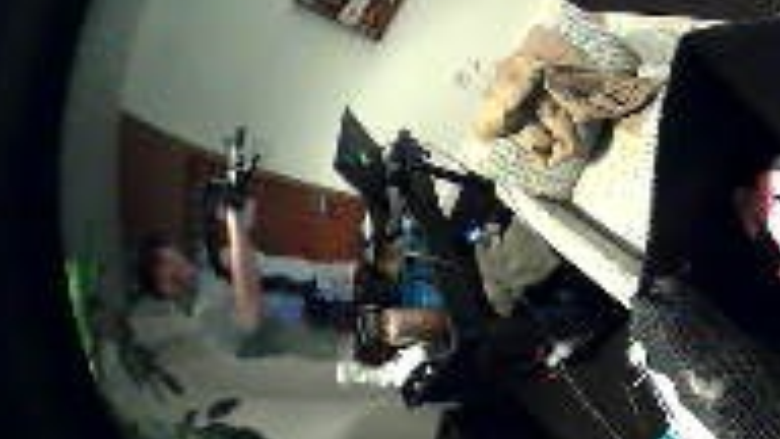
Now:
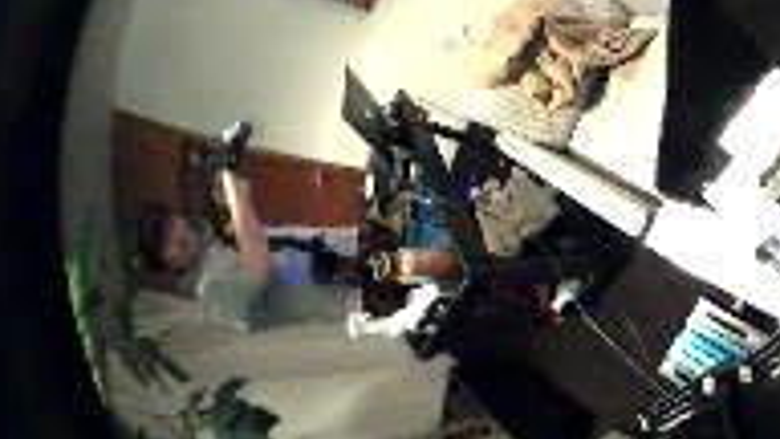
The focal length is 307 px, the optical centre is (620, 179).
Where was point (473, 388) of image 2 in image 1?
[465, 433]
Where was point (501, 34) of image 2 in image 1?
[503, 83]
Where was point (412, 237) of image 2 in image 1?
[405, 290]
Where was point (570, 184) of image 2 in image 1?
[567, 245]
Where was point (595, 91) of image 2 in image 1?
[598, 144]
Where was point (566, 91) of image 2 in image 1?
[567, 145]
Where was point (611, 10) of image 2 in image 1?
[618, 56]
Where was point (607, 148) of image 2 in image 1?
[608, 204]
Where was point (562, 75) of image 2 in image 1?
[563, 128]
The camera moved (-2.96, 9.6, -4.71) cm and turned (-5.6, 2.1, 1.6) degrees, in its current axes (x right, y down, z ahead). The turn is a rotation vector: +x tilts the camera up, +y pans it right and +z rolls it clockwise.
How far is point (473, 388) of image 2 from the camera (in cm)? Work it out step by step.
In image 1: (465, 433)
Lens distortion: too large to triangulate
Depth: about 112.7 cm
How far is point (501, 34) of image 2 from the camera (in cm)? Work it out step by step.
In image 1: (503, 83)
Lens distortion: too large to triangulate
Depth: about 85.4 cm
